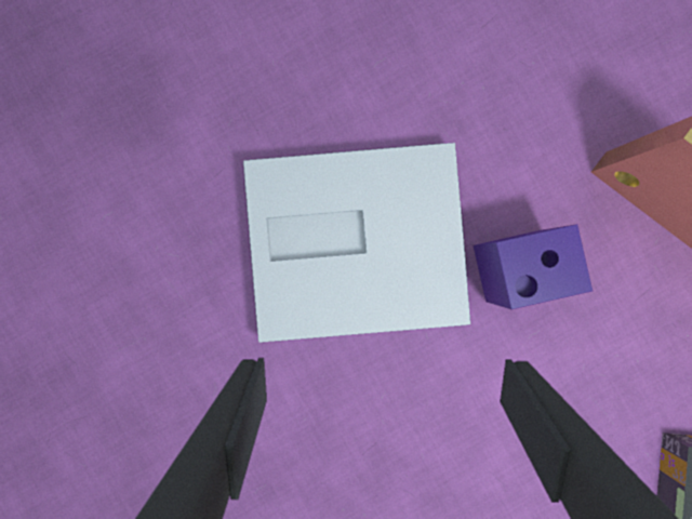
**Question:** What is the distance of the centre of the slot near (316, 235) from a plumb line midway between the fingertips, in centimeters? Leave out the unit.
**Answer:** 7

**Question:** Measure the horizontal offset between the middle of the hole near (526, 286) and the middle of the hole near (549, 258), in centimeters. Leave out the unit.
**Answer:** 3

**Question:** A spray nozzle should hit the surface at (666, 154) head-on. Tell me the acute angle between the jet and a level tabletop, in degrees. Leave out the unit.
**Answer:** 0

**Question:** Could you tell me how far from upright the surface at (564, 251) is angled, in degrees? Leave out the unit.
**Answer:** 90

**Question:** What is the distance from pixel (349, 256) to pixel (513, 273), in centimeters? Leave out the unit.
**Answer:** 13

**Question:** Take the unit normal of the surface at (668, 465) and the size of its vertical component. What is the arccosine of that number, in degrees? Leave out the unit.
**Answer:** 90

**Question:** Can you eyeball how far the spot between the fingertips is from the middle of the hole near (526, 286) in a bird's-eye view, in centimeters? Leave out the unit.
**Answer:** 13

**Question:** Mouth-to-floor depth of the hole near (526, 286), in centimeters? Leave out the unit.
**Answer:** 1

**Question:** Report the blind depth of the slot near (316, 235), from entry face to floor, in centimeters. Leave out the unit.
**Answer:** 1

